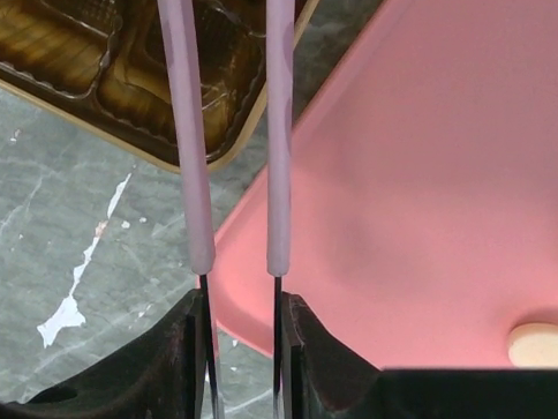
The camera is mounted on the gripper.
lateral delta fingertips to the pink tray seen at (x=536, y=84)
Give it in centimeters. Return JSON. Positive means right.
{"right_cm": 10.7}

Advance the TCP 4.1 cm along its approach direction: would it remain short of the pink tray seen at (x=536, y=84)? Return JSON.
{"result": true}

